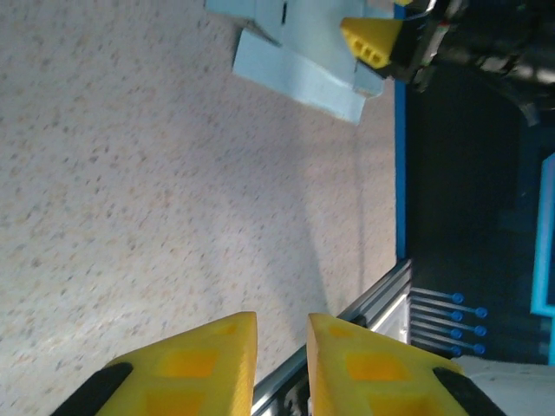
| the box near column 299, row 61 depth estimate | 32.5 centimetres |
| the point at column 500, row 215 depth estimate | 55.6 centimetres |
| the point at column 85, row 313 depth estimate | 20.0 centimetres |
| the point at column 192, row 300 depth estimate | 26.2 centimetres |
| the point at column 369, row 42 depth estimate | 32.1 centimetres |
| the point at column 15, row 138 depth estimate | 16.9 centimetres |
